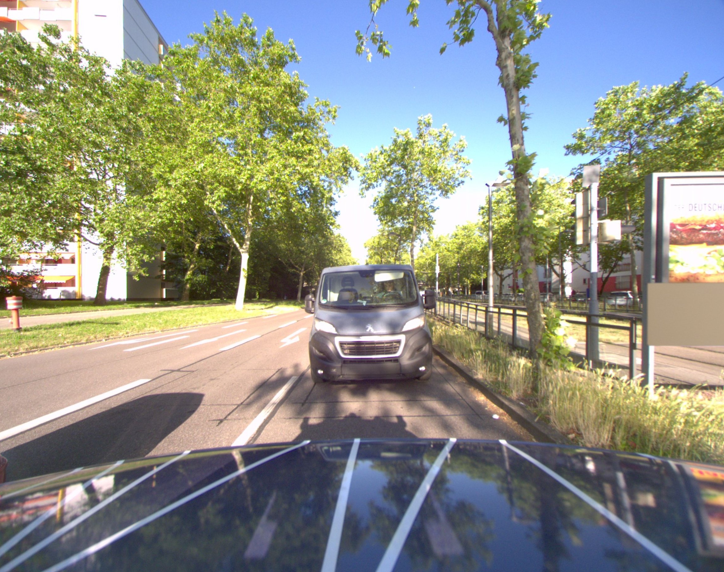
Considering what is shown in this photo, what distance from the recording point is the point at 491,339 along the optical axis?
25.3 feet

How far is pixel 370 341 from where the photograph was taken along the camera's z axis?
13.7 ft

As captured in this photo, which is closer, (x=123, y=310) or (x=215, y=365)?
(x=215, y=365)

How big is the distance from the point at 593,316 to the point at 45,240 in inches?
861

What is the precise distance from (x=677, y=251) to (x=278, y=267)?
53185 millimetres

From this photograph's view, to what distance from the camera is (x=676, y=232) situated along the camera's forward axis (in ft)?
10.6

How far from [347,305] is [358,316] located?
1587 mm

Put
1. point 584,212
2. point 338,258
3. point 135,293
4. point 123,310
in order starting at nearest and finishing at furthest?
point 584,212 → point 123,310 → point 135,293 → point 338,258

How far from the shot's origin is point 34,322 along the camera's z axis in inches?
504

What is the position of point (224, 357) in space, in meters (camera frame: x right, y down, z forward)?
(-3.99, 2.07, 7.99)

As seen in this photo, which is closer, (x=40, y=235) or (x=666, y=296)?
(x=666, y=296)

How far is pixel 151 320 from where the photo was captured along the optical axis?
14620 millimetres

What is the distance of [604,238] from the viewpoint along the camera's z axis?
5613 mm

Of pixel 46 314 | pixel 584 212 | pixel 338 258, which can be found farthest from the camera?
pixel 338 258

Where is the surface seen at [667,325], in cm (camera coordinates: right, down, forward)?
(337, 45, 320)

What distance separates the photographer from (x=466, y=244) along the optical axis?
41.9m

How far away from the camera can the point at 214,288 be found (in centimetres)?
3715

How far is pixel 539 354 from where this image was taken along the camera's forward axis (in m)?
4.08

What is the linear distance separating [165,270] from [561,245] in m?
50.4

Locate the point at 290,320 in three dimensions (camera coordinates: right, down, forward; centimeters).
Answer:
(-484, 231, 1860)

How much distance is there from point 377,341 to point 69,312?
2089 centimetres

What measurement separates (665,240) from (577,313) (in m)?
15.6

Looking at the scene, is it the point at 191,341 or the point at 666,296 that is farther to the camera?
the point at 191,341
